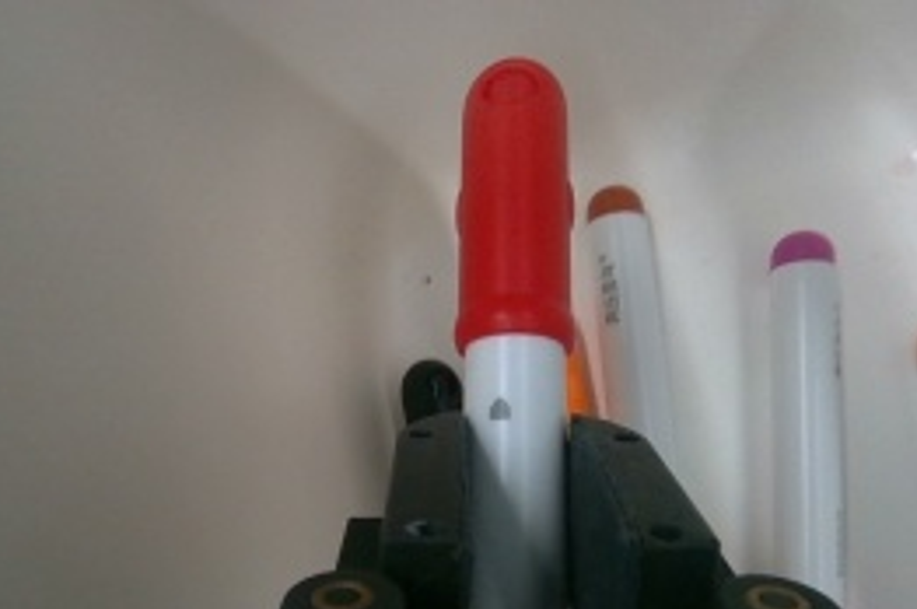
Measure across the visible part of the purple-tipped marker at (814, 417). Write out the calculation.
True size: about 1.4 cm
Endpoints: (776, 418), (842, 417)
Size in pixels = sqrt((842 - 776)^2 + (418 - 417)^2) = 66 px
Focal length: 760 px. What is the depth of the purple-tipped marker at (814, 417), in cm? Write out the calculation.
Distance = focal length * true size / size in pixels = 760 * 1.4 / 66 = 16.1 cm
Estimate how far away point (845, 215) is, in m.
0.186
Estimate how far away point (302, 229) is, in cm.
15.8
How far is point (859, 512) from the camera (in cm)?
17.4
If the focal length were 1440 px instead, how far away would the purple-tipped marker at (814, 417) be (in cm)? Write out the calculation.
Distance = focal length * true size / size in pixels = 1440 * 1.4 / 66 = 30.5 cm
